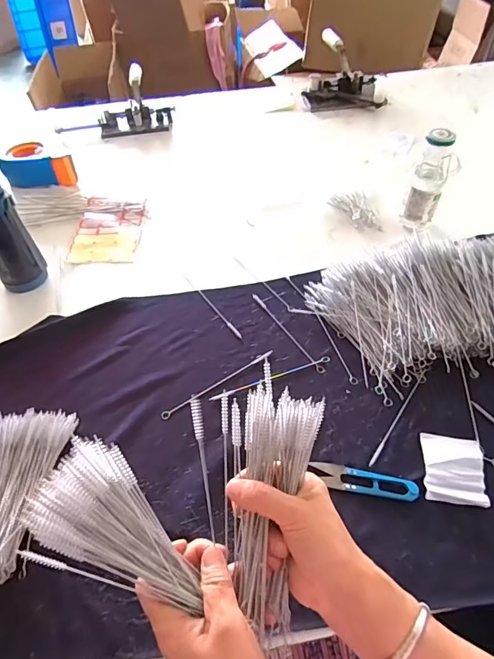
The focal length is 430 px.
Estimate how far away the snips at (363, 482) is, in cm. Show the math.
Edge pixels: (308, 470), (420, 492)
Actual span ≈ 13.0 cm
Apparent span = sqrt((420 - 308)^2 + (492 - 470)^2) = 114 px
Depth = focal length * actual span / apparent span = 430 * 13.0 / 114 = 49.0 cm
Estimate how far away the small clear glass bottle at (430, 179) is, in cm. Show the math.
Edge pixels: (451, 130), (413, 230)
Actual span ≈ 18.2 cm
Apparent span = sqrt((451 - 413)^2 + (230 - 130)^2) = 107 px
Depth = focal length * actual span / apparent span = 430 * 18.2 / 107 = 73.1 cm
